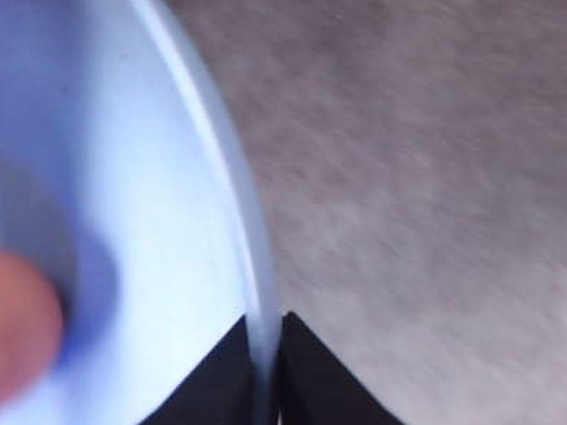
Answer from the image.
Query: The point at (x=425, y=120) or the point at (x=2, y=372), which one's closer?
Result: The point at (x=2, y=372)
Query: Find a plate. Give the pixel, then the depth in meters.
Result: (x=16, y=83), 0.166 m
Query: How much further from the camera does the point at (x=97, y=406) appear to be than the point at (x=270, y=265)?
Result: 0.066 m
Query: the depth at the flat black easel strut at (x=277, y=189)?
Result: I'd need a view that shows the flat black easel strut, and this one doesn't.
